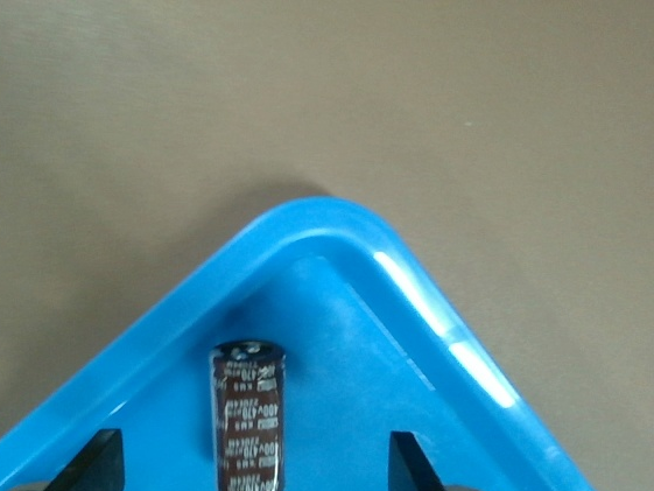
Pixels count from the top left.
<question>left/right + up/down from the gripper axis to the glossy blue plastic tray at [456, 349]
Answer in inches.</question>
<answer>To line the gripper up with the glossy blue plastic tray at [456, 349] in its own frame, it should move 2.9 in to the right and 1.5 in up.</answer>
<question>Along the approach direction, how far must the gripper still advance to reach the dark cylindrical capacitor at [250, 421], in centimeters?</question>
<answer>Along where the gripper points, the separation between its tips and the dark cylindrical capacitor at [250, 421] is 0.6 cm.</answer>
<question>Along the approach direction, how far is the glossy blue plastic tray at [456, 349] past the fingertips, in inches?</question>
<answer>Along the tool axis, the glossy blue plastic tray at [456, 349] sits beyond the tool tip by 0.3 in.</answer>
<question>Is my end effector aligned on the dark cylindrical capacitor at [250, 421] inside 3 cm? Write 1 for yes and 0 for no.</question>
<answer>1</answer>
